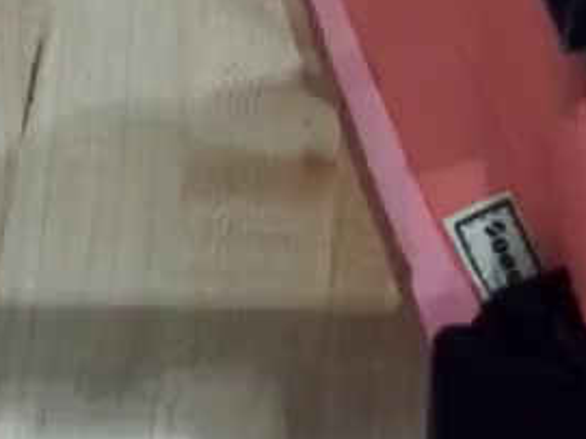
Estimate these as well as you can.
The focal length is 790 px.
distance camera to the bag located at (472,76)	19cm
depth of the surface at (238,50)	25cm
dist the bag located at (472,76) to the surface at (463,191)	3cm
measured depth of the surface at (366,284)	24cm
true distance the surface at (366,284) to the surface at (11,245)	10cm
relative depth the surface at (44,238) wrt the surface at (463,191)	4cm
depth reading for the surface at (11,245)	23cm
sensor-to-surface at (385,424) distance	23cm
